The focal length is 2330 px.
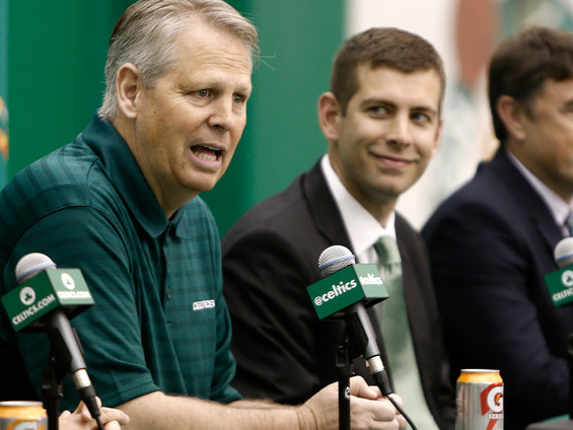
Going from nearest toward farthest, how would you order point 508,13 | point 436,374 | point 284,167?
point 436,374 < point 284,167 < point 508,13

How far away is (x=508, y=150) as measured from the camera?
9.04 metres

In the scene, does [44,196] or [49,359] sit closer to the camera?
[49,359]

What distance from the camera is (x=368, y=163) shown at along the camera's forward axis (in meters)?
7.74

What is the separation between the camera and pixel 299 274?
698 centimetres

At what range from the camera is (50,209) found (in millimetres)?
5333

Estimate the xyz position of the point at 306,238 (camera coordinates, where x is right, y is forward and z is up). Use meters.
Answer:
(0.06, 7.14, -0.07)

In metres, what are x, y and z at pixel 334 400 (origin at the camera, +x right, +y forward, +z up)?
(0.11, 5.44, -0.43)

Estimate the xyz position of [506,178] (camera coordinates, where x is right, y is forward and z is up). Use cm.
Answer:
(82, 865, 13)

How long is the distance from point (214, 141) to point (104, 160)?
0.35 meters

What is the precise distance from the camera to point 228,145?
6.08 meters

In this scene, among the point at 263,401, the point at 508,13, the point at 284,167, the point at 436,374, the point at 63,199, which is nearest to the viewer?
the point at 63,199

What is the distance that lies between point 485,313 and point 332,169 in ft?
2.32

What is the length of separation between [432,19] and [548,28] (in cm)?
419

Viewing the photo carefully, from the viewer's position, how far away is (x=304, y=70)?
36.2 ft

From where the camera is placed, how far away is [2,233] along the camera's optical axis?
5.43m

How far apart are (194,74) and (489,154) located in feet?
27.5

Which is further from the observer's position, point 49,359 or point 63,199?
point 63,199

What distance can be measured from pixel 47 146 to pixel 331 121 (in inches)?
89.3

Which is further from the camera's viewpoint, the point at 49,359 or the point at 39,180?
the point at 39,180

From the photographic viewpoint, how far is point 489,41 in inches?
556

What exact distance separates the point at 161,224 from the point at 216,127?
0.31m

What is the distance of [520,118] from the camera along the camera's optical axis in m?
8.96
